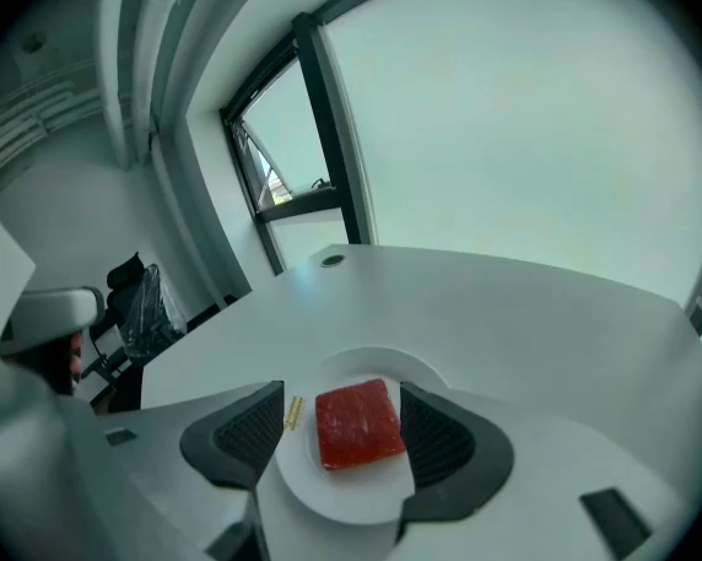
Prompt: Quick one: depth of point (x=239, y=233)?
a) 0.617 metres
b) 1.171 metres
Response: b)

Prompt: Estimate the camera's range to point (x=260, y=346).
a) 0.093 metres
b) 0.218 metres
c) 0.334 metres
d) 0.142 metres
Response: b)

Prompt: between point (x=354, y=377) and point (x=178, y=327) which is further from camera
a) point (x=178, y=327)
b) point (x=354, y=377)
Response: a)

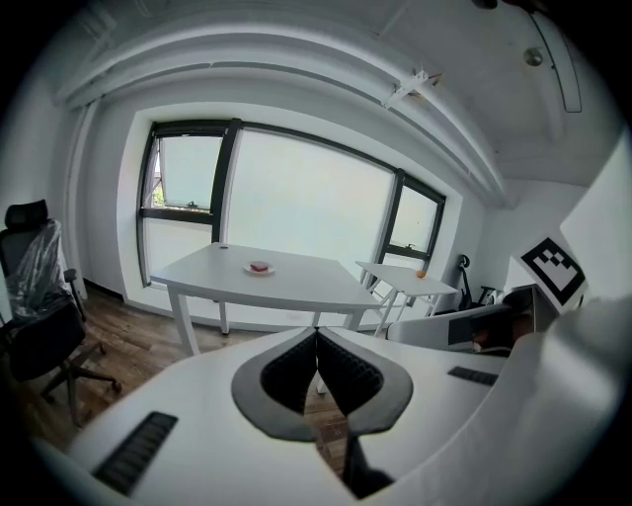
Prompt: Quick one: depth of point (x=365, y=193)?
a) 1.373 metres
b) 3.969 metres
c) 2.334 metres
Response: a)

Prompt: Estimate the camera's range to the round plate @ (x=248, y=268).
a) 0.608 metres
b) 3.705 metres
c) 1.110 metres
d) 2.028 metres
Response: a)

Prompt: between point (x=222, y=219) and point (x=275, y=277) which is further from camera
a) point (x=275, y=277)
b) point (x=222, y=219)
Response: b)

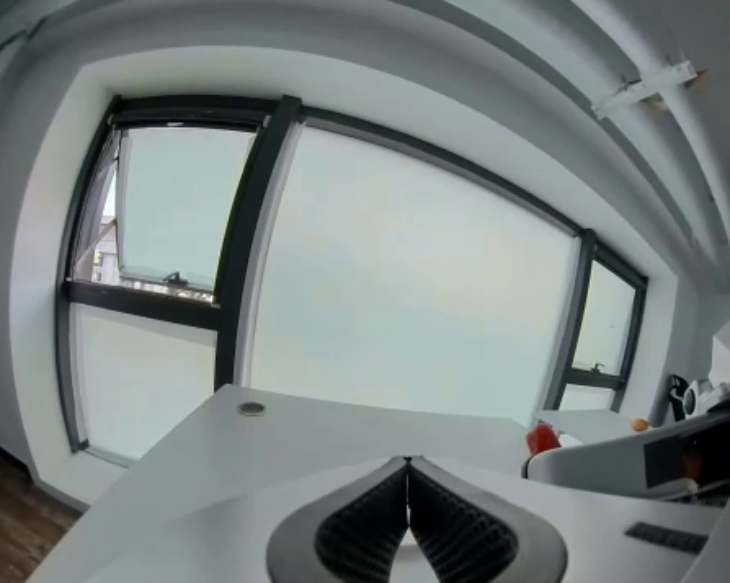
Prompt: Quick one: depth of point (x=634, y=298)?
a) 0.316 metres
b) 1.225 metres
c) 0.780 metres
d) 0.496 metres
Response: b)

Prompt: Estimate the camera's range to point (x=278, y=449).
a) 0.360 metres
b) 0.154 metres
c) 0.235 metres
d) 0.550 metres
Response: a)

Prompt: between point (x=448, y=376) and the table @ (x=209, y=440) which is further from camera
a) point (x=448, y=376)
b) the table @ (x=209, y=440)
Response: a)

